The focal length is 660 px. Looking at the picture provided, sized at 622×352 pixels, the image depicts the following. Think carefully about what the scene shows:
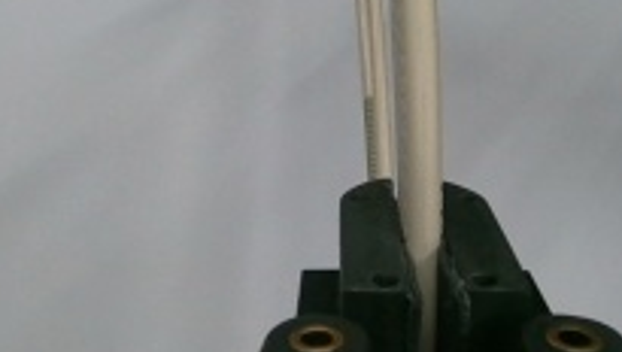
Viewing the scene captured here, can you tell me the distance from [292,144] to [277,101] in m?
0.03

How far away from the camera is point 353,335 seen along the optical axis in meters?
0.07

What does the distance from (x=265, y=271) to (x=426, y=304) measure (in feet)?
0.59

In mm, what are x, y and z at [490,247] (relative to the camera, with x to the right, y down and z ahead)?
(24, 10, 87)

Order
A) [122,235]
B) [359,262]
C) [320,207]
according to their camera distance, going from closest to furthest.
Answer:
[359,262] < [122,235] < [320,207]

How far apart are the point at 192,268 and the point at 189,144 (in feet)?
0.22

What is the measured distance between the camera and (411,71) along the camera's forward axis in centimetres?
8.5

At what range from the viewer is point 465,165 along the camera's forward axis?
12.56 inches

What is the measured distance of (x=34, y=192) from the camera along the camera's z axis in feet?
0.91

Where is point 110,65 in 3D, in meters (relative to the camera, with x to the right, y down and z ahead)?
(-0.099, -0.055, 0.334)

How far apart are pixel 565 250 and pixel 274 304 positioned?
0.14 m

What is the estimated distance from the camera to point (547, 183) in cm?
31.7

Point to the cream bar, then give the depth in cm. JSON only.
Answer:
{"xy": [417, 62], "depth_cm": 8.4}

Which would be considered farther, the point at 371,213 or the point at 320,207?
the point at 320,207

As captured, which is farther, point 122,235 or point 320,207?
point 320,207

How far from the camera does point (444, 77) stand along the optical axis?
362 millimetres

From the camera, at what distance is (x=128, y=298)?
25.0 centimetres

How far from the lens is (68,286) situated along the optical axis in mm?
250
